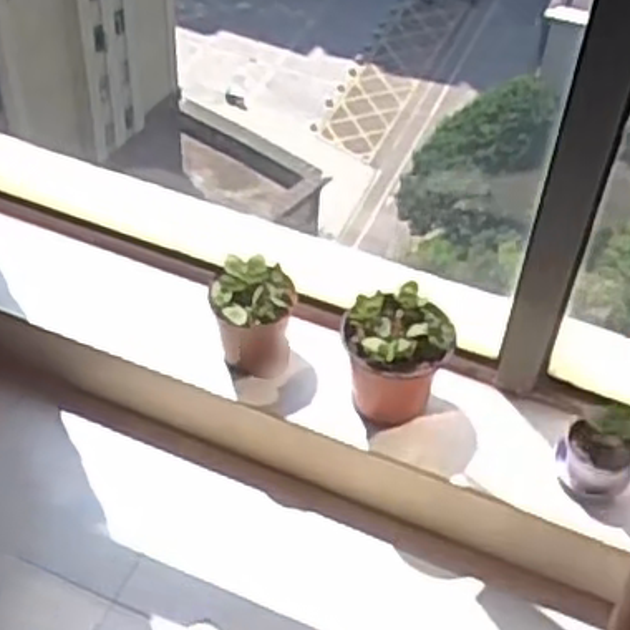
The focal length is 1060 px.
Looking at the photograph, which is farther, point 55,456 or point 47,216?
point 47,216

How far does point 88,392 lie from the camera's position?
1523 millimetres

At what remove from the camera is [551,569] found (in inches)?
54.17

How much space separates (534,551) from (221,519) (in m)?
0.415

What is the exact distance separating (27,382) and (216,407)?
0.969ft

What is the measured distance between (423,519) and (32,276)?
66.0 centimetres

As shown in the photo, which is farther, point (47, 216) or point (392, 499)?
point (47, 216)

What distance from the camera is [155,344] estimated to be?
1492 mm

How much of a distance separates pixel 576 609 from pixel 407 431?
30.6cm

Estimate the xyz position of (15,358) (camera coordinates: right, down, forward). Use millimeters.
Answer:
(-437, 64, 1519)

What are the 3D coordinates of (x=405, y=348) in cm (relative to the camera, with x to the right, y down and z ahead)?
(11.2, 4.2, 132.5)

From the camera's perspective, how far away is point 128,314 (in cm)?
151.7

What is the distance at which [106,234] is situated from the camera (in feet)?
5.154

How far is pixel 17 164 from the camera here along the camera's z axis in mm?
1750

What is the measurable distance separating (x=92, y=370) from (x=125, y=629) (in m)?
0.375

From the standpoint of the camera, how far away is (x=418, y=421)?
1.394 m

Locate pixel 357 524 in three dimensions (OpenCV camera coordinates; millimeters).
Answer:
(56, 283, 1430)

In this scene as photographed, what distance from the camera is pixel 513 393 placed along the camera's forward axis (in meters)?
1.441

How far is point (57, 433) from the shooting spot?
58.34 inches

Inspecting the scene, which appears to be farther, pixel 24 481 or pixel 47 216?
pixel 47 216

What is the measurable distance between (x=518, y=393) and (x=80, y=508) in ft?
2.007
